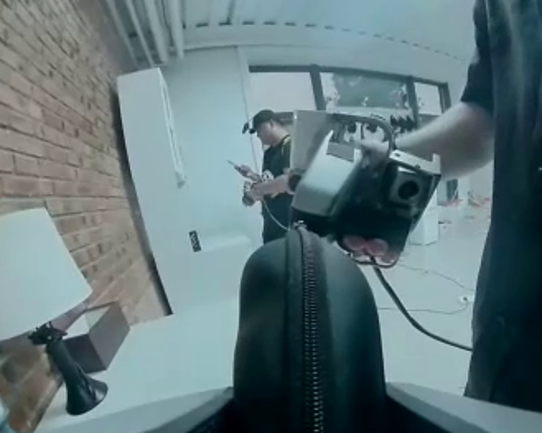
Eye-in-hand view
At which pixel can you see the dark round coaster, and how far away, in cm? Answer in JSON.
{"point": null, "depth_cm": null}

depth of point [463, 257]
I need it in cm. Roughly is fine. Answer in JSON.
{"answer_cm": 219}

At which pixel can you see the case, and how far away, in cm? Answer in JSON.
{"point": [308, 412], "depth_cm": 7}

